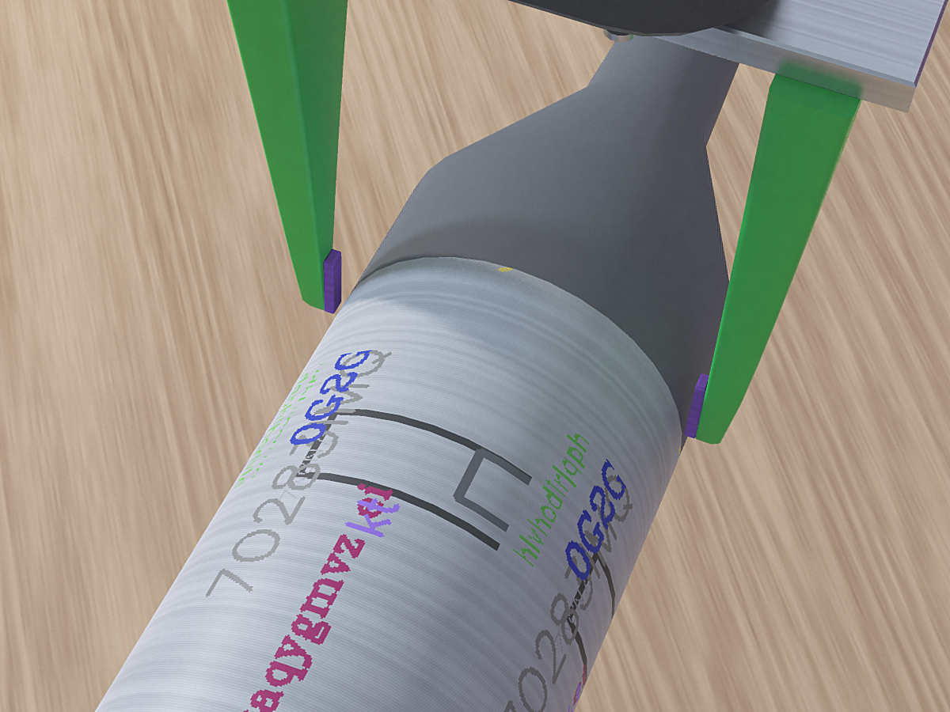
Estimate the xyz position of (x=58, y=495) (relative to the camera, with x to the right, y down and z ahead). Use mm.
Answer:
(-119, 40, 519)

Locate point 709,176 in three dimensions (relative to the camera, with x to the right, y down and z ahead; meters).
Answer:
(0.052, -0.040, 0.404)

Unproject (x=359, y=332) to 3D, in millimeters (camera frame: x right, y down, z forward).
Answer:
(-22, -4, 345)

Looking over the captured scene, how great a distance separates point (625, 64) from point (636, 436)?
0.114 meters

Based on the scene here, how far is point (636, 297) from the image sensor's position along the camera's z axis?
13.88 inches

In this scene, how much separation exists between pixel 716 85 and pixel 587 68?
200 mm

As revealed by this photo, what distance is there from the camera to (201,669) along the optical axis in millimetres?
292

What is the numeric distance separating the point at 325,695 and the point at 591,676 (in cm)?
21.5

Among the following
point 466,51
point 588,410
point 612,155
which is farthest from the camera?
point 466,51

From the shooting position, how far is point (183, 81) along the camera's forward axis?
2.016ft

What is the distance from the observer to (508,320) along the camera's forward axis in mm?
338

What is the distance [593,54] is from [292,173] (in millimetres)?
305

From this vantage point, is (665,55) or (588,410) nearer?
(588,410)

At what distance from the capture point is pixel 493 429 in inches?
12.71

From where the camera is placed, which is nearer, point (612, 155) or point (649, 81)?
point (612, 155)

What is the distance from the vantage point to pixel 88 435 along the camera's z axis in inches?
20.91

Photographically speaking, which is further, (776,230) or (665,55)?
(665,55)

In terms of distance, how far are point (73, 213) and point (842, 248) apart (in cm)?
24.6

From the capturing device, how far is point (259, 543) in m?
0.310

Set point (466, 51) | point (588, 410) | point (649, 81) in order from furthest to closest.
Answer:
point (466, 51) > point (649, 81) > point (588, 410)

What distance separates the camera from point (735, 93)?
0.620m

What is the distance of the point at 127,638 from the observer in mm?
494

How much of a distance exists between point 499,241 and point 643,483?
0.178ft
